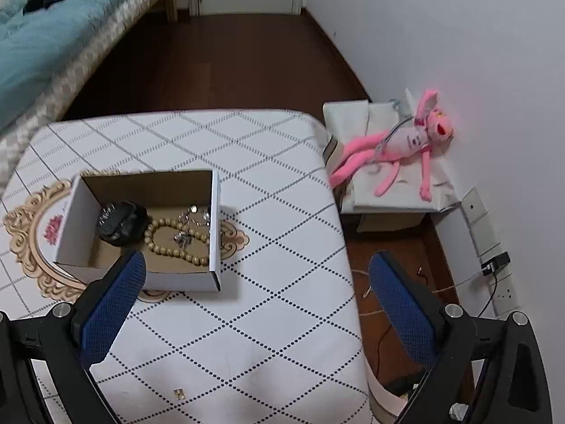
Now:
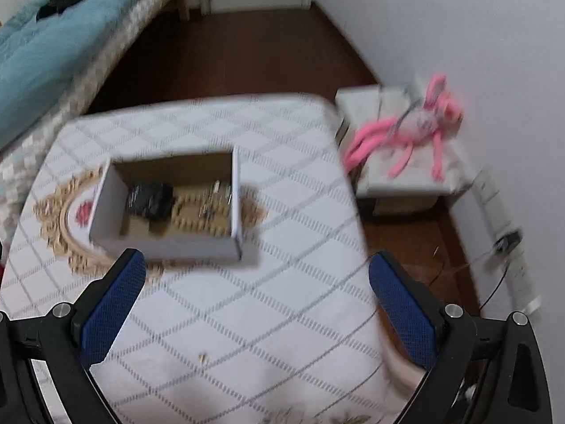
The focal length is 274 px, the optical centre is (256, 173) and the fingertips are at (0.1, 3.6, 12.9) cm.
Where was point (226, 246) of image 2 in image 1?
[203, 277]
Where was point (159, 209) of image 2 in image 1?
[132, 231]
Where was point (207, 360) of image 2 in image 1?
[184, 395]
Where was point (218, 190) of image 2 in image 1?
[195, 212]
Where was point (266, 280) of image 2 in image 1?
[247, 312]
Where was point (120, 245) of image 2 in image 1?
[89, 270]
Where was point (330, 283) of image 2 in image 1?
[316, 317]
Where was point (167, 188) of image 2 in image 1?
[140, 209]
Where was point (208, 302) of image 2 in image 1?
[185, 335]
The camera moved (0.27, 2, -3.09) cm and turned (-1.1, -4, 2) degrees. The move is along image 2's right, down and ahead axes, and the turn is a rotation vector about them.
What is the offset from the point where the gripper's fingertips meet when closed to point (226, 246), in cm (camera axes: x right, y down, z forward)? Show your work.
Same point in image 1: (203, 277)
Lens distortion: too large to triangulate
Depth by eye ≈ 28.0 cm
Right of the camera ≈ -3.2 cm
Down from the camera ≈ 7.7 cm
From the fingertips = (right, down, depth) − fingertips = (-3.2, 7.7, 28.0) − (0.1, 3.6, 12.9) = (-3.3, 4.1, 15.1) cm
Is that point where the fingertips would close? no
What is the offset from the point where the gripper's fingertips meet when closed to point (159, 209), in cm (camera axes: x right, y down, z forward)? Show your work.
Same point in image 1: (132, 231)
Lens distortion: too large to triangulate
Depth by eye ≈ 33.1 cm
Right of the camera ≈ -12.4 cm
Down from the camera ≈ 4.6 cm
From the fingertips = (right, down, depth) − fingertips = (-12.4, 4.6, 33.1) − (0.1, 3.6, 12.9) = (-12.5, 1.0, 20.2) cm
Is that point where the fingertips would close? no
